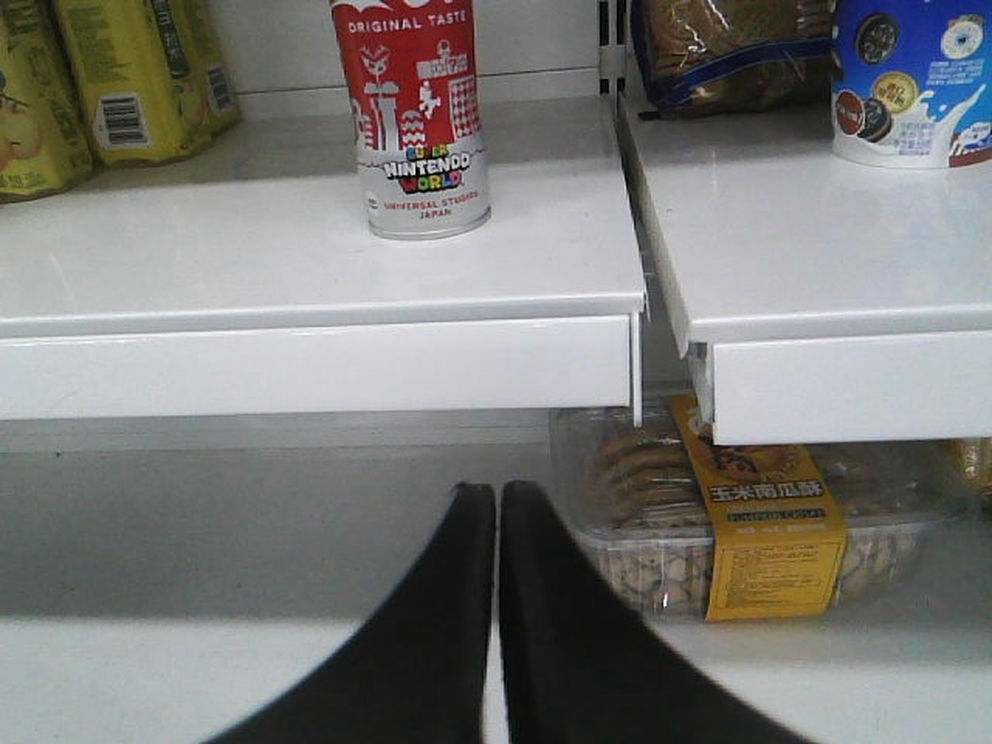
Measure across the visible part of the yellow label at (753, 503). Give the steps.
Physical size ≈ 7.3 cm
Edges: (709, 511), (828, 490)
Size in the image = √((828 - 709)² + (511 - 490)²) = 121 px
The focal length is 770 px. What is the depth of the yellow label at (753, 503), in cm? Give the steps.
Distance = focal length · physical size / size in the image = 770 · 7.3 / 121 = 46.5 cm
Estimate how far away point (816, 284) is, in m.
0.23
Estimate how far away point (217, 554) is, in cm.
60.0
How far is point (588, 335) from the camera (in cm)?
24.1
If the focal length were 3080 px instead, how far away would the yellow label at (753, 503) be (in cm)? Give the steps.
Distance = focal length · physical size / size in the image = 3080 · 7.3 / 121 = 185.8 cm
